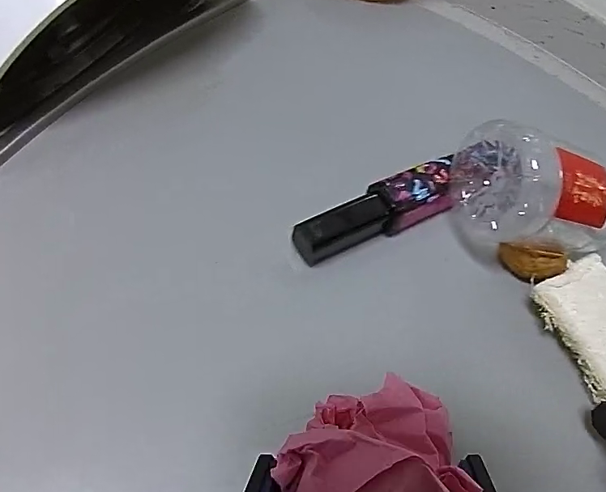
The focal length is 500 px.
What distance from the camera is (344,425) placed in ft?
0.362

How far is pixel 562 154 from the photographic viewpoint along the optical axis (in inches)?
7.83

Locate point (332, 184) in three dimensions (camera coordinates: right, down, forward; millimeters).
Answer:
(15, -32, 260)

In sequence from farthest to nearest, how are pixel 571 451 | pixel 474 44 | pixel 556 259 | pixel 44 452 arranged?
pixel 474 44, pixel 556 259, pixel 571 451, pixel 44 452

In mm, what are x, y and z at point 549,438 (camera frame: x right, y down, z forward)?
(110, 84, 191)

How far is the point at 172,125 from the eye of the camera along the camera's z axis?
27.5 centimetres

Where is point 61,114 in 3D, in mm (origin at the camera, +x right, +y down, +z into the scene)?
(-149, -87, 277)

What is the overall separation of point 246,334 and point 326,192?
0.292 ft

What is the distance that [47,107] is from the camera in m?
0.273

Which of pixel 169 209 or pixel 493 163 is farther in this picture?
pixel 169 209

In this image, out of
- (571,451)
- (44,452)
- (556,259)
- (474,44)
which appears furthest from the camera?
(474,44)

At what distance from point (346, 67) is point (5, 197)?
227 millimetres

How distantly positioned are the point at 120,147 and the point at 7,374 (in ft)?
0.439

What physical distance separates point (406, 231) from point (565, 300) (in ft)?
0.282

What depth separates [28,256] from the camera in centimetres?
21.6

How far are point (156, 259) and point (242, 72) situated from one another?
0.150 meters

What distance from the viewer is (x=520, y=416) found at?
0.197 metres

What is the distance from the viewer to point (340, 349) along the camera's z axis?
0.207m

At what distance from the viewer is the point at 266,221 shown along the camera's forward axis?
0.791ft

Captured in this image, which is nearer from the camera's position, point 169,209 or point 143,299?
point 143,299

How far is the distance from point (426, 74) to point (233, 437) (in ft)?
0.912

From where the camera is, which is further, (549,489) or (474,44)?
(474,44)

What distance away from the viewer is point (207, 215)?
23.9cm
